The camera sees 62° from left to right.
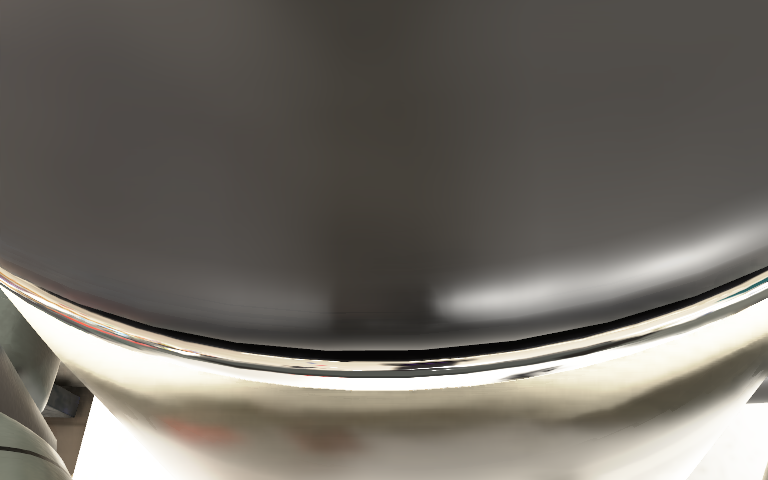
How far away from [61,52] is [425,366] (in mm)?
35

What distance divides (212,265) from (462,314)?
16 millimetres

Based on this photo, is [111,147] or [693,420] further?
[693,420]

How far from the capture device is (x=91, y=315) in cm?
4.6

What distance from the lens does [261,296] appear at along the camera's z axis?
3.9cm

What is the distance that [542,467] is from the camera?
6.1cm

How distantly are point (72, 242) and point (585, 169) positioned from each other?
0.033 meters

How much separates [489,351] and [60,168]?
0.031 metres

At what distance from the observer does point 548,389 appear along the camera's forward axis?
0.158 ft

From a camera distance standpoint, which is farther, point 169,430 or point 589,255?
point 169,430

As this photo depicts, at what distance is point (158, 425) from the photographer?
65 millimetres

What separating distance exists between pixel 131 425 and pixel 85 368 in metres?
0.016

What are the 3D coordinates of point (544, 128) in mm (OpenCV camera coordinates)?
(10, -7, 40)

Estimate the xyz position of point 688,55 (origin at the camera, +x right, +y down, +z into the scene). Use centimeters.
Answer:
(2.0, -1.2, 4.2)

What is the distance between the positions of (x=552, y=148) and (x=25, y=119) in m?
0.036

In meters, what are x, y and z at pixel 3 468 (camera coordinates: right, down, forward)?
(-0.039, 0.024, 0.066)

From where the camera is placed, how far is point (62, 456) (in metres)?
1.183

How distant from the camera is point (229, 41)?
4.5cm

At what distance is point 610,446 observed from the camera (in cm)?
6.1

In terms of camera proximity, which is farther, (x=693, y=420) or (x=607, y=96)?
(x=693, y=420)

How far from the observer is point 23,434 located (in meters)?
0.073
